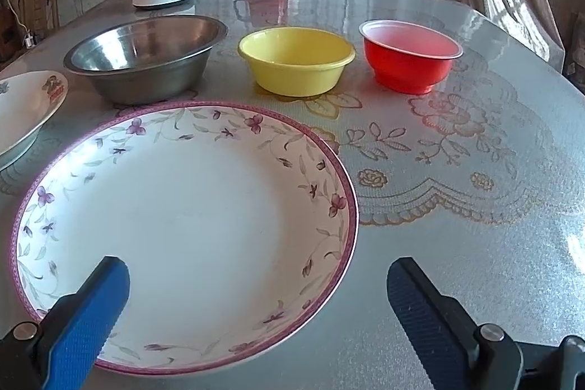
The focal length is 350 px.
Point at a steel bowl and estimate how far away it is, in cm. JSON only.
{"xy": [117, 61], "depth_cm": 35.9}
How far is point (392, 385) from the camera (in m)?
0.126
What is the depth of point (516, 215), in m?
0.199
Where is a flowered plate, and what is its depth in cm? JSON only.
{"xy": [229, 213], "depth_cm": 20.9}
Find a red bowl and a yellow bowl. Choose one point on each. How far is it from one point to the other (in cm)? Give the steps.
Red bowl: pixel (409, 56), depth ≈ 29.1 cm
Yellow bowl: pixel (288, 71), depth ≈ 29.4 cm
Gap in the image plane ≈ 11.8 cm
Depth gap = 29.4 - 29.1 = 0.3 cm
Total distance = √(gap in the image plane² + depth gap²) = √(11.8² + 0.3²) = 11.8 cm
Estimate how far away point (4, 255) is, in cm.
18.2
